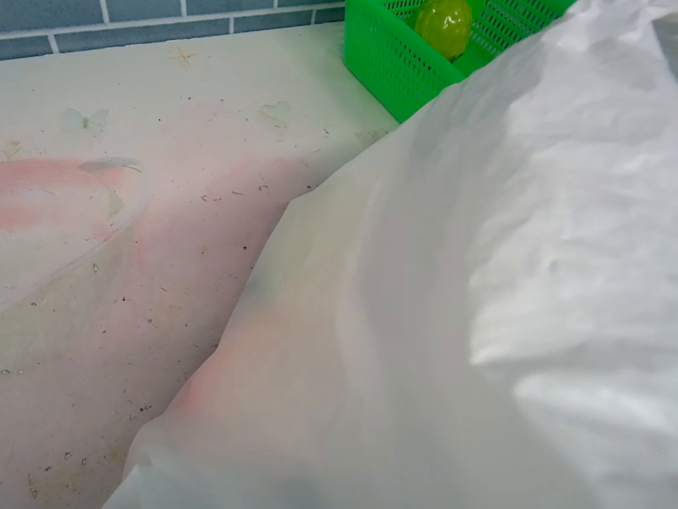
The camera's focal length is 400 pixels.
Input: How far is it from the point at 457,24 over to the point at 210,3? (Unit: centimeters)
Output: 30.1 cm
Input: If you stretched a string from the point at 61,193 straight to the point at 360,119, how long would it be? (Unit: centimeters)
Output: 31.4 cm
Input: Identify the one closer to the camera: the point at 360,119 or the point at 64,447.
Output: the point at 64,447
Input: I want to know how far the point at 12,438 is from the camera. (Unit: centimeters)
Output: 21.7 cm
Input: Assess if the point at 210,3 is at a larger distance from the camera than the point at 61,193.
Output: yes
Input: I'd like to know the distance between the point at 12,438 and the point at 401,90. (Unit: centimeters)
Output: 43.3 cm
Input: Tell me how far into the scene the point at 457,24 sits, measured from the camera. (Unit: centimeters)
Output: 50.3 cm
